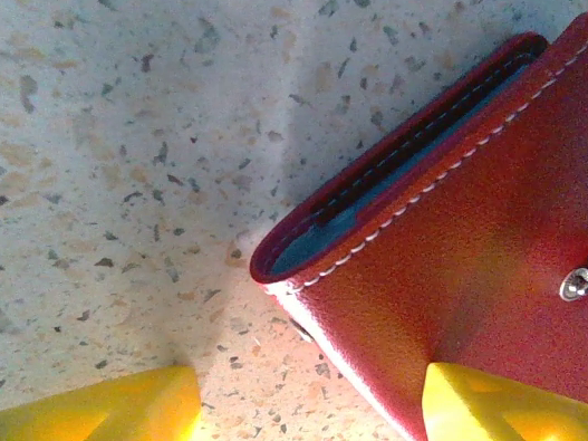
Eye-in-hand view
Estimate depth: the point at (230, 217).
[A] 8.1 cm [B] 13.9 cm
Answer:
A
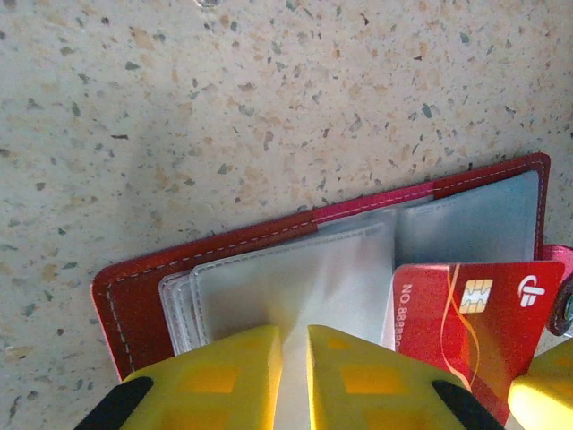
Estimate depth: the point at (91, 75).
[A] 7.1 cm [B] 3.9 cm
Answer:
A
